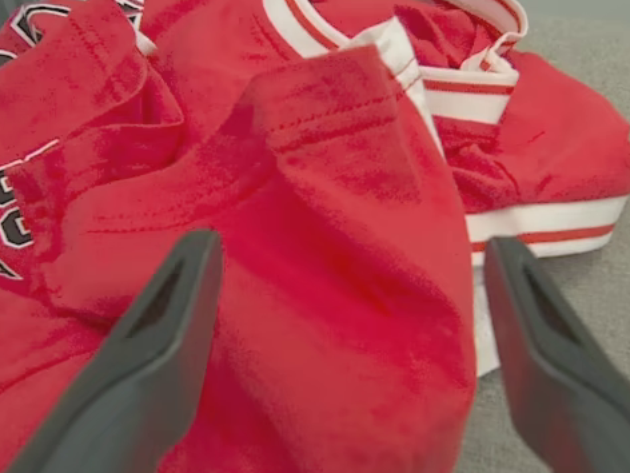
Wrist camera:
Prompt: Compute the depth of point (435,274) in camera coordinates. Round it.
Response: 0.13m

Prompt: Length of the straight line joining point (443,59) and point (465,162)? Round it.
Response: 0.05m

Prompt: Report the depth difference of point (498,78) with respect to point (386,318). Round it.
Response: 0.09m

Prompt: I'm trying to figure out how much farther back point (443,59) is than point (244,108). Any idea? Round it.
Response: 0.10m

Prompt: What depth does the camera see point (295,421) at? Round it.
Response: 0.11m

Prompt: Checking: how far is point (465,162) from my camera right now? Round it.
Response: 0.21m

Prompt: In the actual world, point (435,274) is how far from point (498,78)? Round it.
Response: 0.11m

